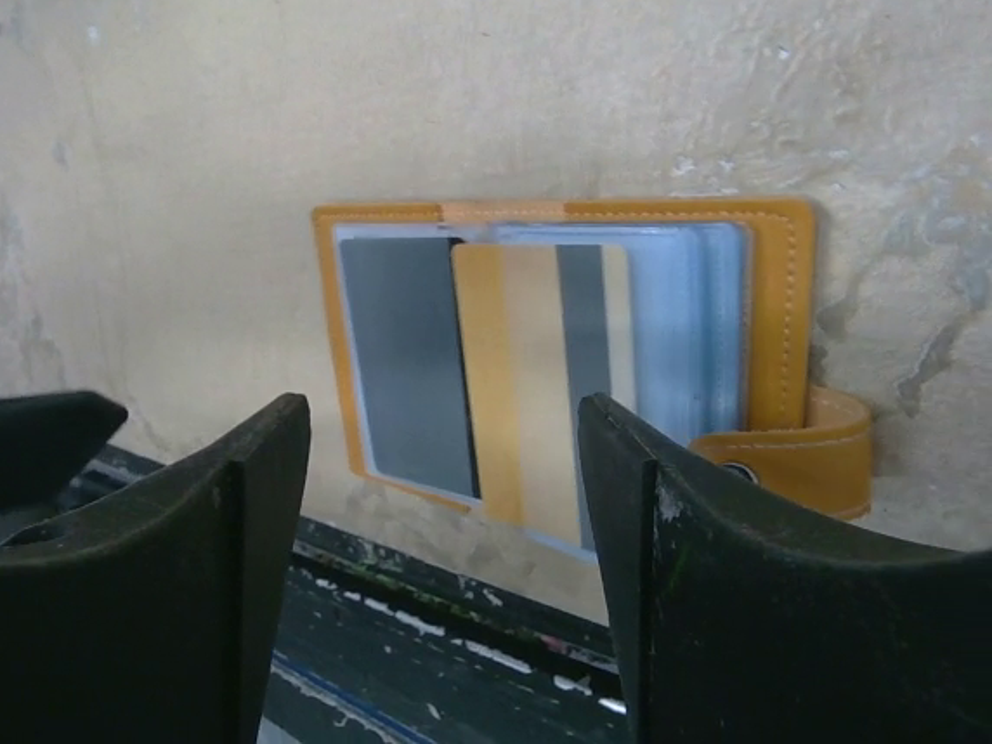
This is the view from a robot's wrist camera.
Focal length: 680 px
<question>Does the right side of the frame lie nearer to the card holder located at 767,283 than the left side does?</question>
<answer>yes</answer>
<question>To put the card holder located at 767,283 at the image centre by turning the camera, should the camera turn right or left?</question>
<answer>right</answer>
